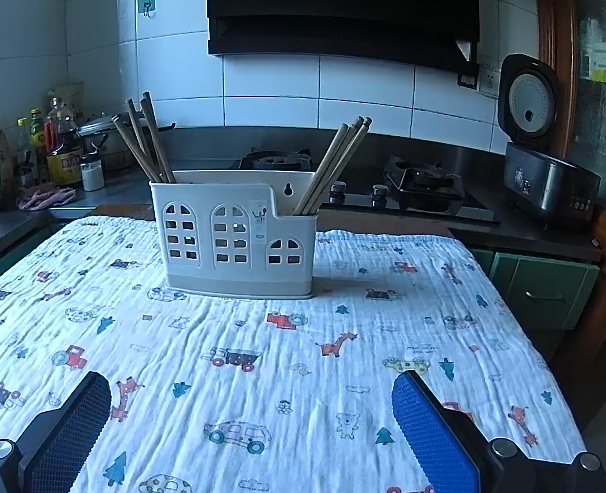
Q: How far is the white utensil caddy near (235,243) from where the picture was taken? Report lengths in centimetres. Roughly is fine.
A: around 41 centimetres
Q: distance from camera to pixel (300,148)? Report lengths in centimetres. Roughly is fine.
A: around 121 centimetres
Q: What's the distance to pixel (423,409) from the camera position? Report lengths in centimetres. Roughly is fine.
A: around 8 centimetres
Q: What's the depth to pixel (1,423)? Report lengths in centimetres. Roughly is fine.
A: around 20 centimetres
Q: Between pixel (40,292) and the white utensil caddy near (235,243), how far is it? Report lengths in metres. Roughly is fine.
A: around 0.30 metres
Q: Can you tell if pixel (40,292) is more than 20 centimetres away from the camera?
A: yep
